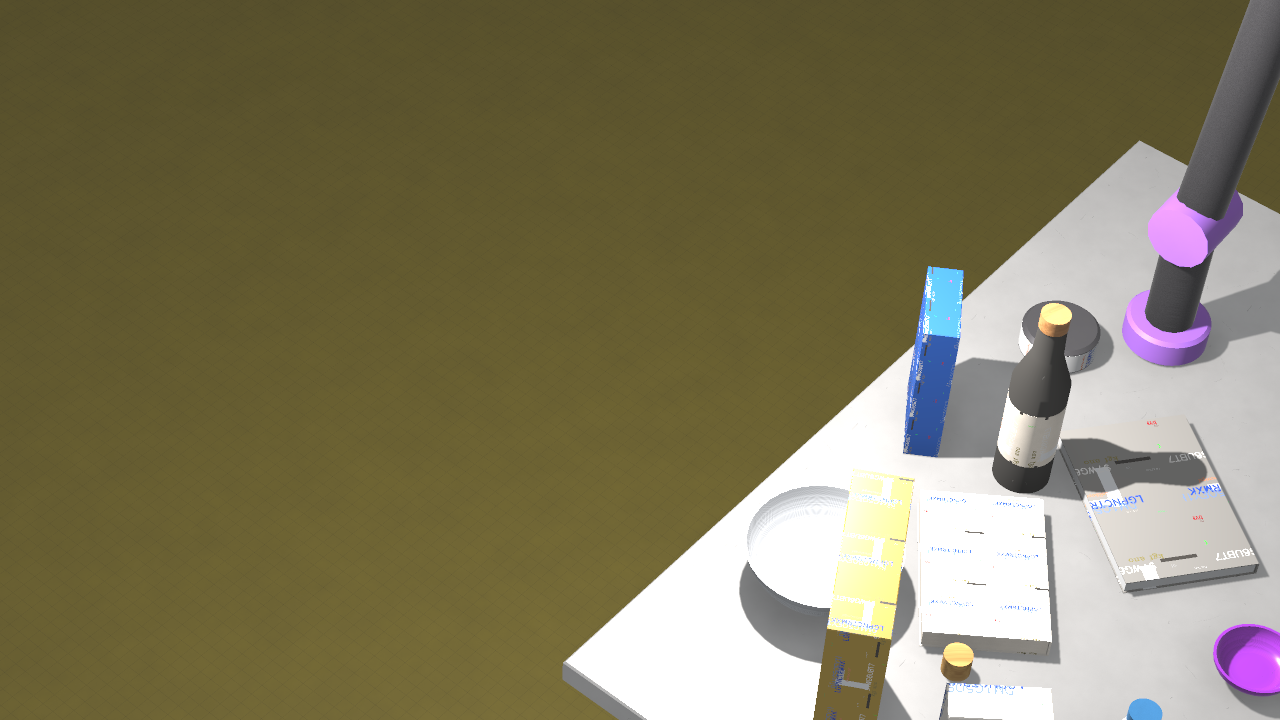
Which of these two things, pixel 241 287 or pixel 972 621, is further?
pixel 241 287

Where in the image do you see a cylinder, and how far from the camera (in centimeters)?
[957,662], 243.3 centimeters

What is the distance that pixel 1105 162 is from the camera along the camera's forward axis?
13.775 ft

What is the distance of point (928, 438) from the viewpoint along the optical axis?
8.629 feet

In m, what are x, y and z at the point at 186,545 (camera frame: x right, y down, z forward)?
(-0.632, 0.259, 3.544)

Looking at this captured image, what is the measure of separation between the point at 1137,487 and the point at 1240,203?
1.051 ft

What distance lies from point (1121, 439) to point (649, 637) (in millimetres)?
561

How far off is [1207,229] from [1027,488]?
32.5 cm

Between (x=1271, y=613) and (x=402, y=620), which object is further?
(x=402, y=620)

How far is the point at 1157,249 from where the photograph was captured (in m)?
2.67

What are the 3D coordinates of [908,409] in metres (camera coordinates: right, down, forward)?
(0.279, 0.052, 2.644)

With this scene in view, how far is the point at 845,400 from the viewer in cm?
379.3

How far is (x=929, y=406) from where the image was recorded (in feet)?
8.52

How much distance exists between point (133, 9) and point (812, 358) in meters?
1.38

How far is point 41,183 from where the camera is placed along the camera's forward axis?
405.1 cm

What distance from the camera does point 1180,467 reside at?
2633mm

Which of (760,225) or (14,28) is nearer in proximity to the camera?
(760,225)

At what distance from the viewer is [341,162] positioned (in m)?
4.12
